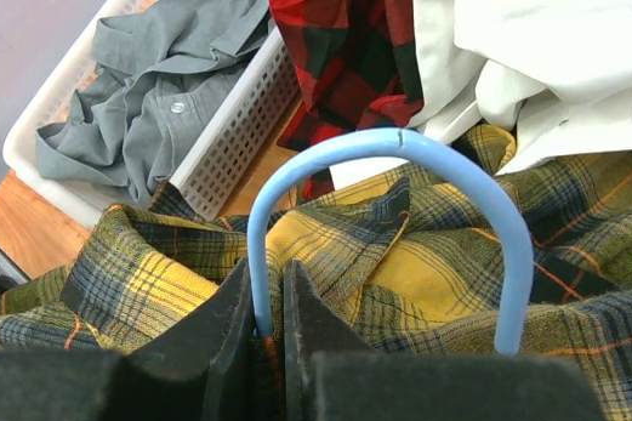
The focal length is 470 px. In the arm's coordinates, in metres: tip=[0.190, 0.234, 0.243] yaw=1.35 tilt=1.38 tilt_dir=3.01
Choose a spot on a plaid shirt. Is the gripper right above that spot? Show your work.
Plaid shirt: at (398, 250)
Going straight down, the gripper lands at: (375, 350)
Offset right in the picture ≈ 0.029 m
Offset up in the picture ≈ 0.027 m
Picture right, in the arm's axes = (cos(yaw), sin(yaw)) = (cos(1.35), sin(1.35)) = (0.219, 0.976)
Picture up, in the arm's axes = (-sin(yaw), cos(yaw)) = (-0.976, 0.219)
Move = offset right * picture right + offset up * picture up = 0.029 * (0.219, 0.976) + 0.027 * (-0.976, 0.219) = (-0.020, 0.034) m
Goal = tip + move = (0.190, 0.234) + (-0.020, 0.034) = (0.170, 0.268) m
Length of the move = sqrt((-0.020)^2 + 0.034^2) = 0.039 m
Lined up (within 0.02 m)? 0.039 >= 0.02, so no
